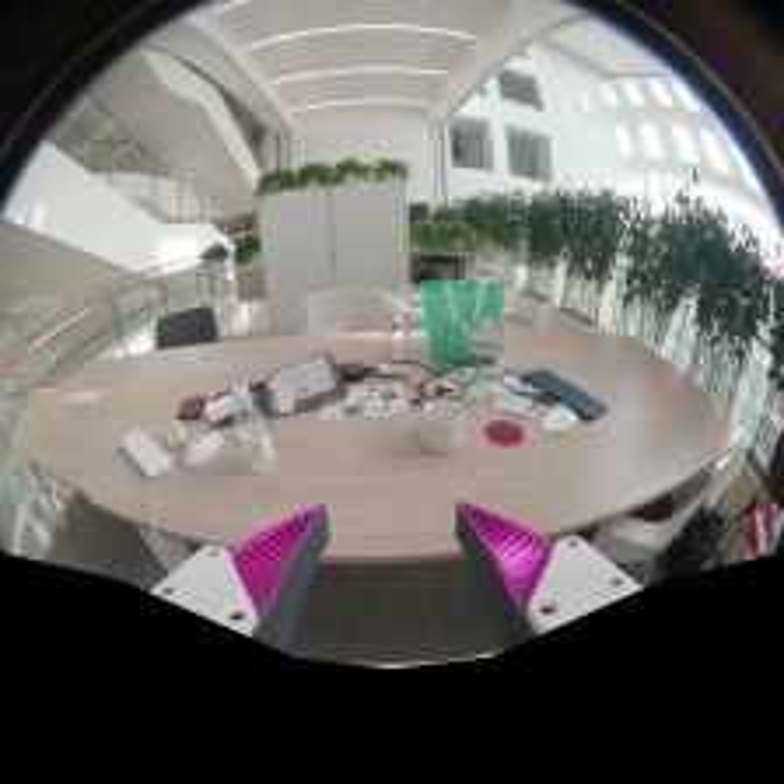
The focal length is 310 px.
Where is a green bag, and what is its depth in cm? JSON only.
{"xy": [463, 320], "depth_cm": 89.4}
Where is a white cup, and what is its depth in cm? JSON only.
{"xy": [446, 421], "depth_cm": 56.3}
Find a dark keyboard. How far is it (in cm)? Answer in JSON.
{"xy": [586, 407], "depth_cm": 69.9}
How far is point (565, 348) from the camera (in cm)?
110.7
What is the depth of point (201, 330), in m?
1.468
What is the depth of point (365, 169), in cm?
255.3
